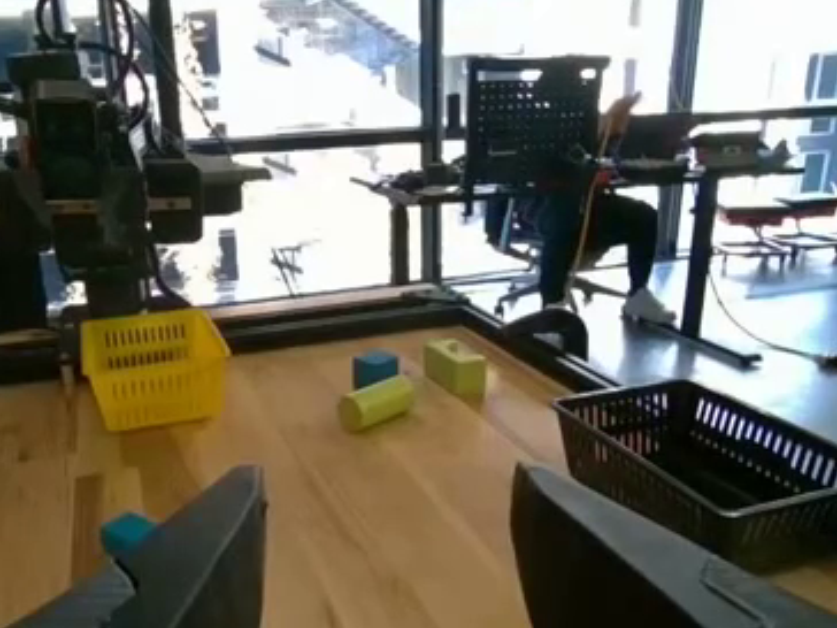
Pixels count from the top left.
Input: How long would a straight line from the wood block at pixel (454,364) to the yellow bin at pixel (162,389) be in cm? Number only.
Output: 24.7
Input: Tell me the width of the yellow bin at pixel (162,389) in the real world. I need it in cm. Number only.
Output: 10.2
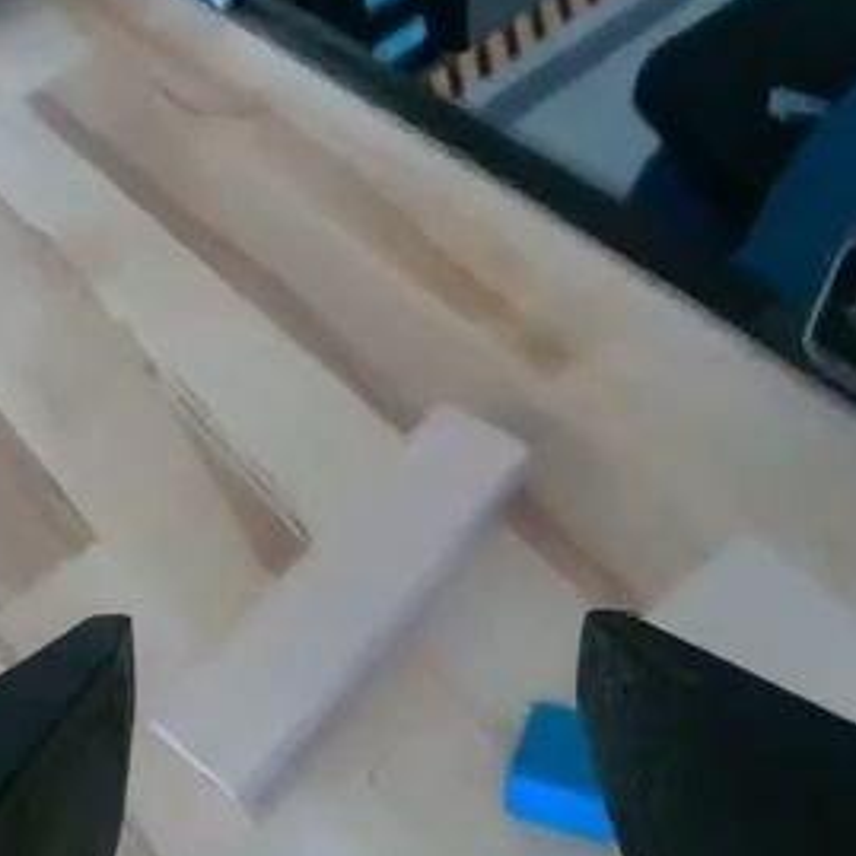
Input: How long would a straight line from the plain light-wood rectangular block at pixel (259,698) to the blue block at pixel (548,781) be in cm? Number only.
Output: 7.2
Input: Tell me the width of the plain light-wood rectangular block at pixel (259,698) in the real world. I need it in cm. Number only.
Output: 3.2
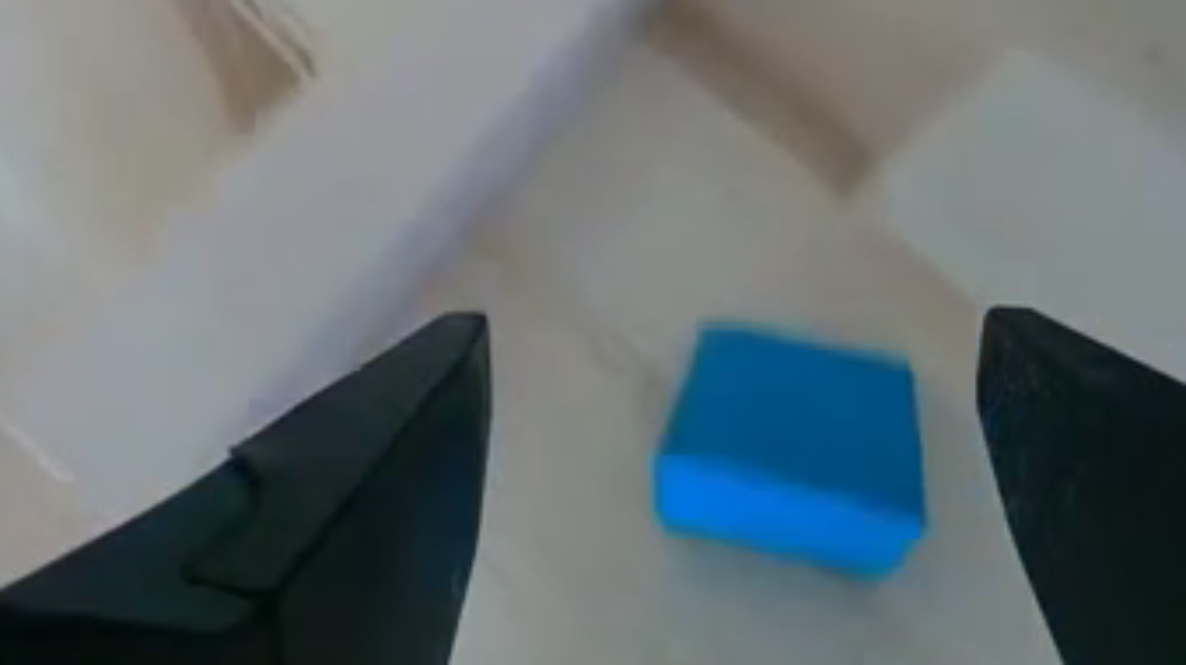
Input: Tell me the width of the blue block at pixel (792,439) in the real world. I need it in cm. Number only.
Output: 2.9
